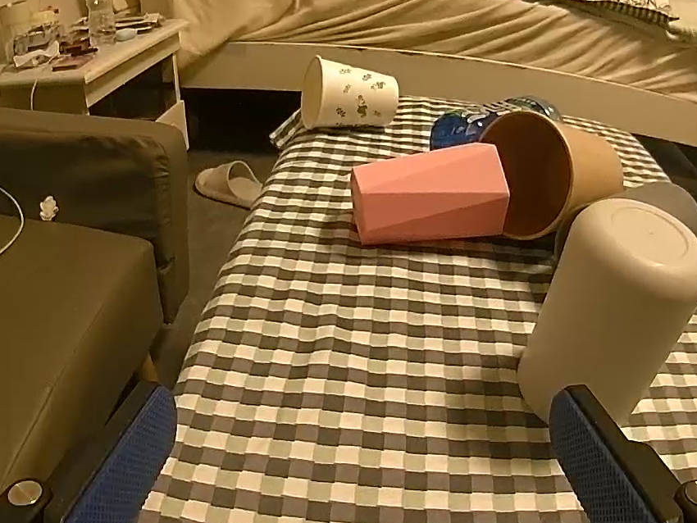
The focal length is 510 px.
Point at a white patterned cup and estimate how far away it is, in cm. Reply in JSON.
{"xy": [341, 94], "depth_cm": 44.6}
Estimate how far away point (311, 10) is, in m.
1.228
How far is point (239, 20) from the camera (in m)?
1.249
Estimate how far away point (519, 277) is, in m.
0.324
